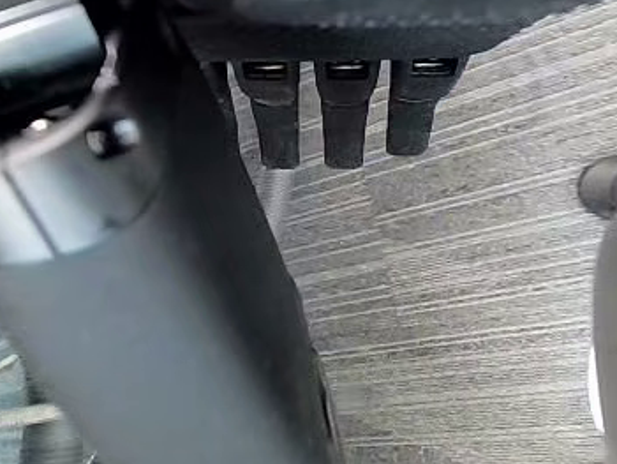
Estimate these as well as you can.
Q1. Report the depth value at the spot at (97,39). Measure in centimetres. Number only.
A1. 5

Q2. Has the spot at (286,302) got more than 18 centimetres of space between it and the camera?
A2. no

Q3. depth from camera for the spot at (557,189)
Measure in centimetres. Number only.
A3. 59

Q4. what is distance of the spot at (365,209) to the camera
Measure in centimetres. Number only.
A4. 69

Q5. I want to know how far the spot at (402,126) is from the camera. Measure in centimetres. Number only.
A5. 16

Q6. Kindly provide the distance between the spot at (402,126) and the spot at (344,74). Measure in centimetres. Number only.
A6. 3

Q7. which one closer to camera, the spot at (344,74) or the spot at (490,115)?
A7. spot at (344,74)

